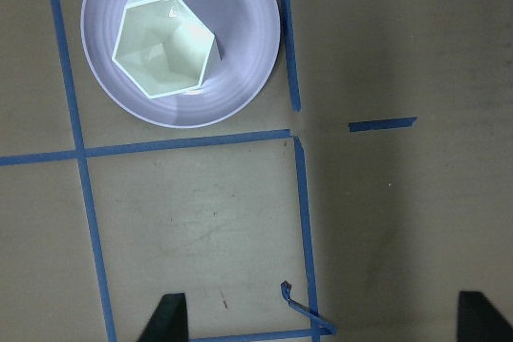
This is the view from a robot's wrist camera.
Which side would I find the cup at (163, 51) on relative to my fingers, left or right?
left
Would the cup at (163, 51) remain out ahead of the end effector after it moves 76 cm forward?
no
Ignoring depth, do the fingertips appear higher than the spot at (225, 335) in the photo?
yes
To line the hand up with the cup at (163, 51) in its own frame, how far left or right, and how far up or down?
left by 14.7 cm, then up by 11.4 cm
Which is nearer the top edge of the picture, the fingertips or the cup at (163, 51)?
the cup at (163, 51)
